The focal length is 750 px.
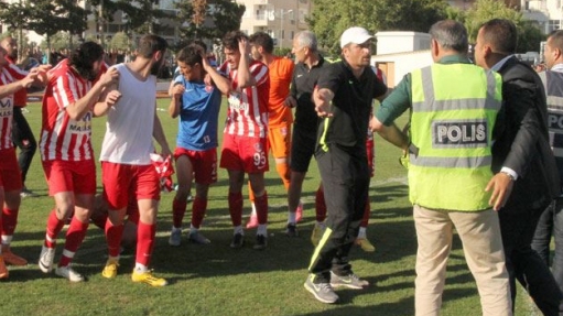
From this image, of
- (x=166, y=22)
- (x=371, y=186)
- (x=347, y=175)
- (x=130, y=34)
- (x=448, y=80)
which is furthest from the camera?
(x=166, y=22)

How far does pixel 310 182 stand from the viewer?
1181cm

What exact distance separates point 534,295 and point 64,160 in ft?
12.7

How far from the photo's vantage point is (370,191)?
1108cm

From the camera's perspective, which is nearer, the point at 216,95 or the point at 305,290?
the point at 305,290

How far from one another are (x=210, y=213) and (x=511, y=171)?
5.61m

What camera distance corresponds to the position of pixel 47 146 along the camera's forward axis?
6.35 m

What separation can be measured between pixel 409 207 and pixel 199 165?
353 cm

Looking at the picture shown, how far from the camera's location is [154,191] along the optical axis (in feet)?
20.7

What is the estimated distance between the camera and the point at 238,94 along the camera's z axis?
7501 mm

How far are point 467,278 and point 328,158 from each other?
177cm

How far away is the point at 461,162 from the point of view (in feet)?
13.9

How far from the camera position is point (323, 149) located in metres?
6.04

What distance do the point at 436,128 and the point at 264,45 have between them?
14.0 ft

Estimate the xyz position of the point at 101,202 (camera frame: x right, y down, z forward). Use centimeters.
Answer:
(-177, 43, 739)

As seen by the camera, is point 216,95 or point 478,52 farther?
point 216,95

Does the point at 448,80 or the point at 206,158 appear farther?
the point at 206,158

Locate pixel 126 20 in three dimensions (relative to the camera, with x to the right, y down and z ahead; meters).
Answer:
(-12.16, -10.78, 58.78)

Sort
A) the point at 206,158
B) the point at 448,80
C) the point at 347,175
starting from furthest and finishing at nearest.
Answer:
the point at 206,158, the point at 347,175, the point at 448,80

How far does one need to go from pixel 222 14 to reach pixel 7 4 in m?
19.1

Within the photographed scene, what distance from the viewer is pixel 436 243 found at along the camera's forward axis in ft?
14.7

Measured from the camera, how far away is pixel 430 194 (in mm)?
4316

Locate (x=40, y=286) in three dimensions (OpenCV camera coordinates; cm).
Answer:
(-198, 106, 616)
